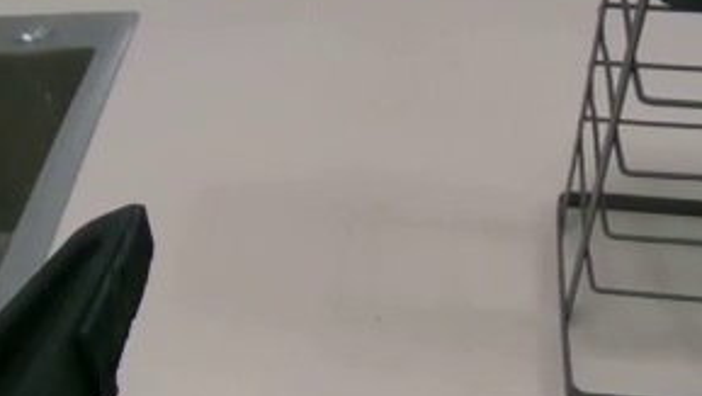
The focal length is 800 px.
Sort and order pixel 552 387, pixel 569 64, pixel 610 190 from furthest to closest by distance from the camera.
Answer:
1. pixel 569 64
2. pixel 610 190
3. pixel 552 387

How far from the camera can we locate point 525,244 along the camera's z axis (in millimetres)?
433

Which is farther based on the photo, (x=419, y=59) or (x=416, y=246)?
(x=419, y=59)

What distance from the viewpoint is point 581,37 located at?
24.74 inches

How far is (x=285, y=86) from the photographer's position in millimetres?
574

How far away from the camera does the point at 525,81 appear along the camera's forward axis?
22.53 inches

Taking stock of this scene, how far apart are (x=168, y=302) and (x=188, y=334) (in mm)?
25

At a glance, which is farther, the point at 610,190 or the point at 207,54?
the point at 207,54

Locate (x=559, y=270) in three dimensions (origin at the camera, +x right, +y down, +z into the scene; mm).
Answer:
(110, 39, 411)

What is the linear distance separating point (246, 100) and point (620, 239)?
0.271 metres

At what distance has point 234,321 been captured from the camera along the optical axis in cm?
39.4

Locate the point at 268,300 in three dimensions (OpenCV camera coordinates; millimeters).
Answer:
(-42, 53, 405)

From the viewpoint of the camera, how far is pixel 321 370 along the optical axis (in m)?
0.367

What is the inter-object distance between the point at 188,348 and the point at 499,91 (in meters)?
0.295

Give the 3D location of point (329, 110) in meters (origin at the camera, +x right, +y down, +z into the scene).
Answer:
(-0.014, -0.057, 0.546)

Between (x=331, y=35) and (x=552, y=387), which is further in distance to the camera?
(x=331, y=35)

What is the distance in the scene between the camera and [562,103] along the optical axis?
1.796 ft

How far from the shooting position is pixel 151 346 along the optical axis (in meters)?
0.383

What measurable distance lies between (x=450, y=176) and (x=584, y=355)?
15.6 cm

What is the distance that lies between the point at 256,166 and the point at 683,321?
0.264m

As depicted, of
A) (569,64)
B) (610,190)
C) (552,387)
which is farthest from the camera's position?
(569,64)

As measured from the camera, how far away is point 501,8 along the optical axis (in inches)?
26.25

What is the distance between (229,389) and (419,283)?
0.371ft
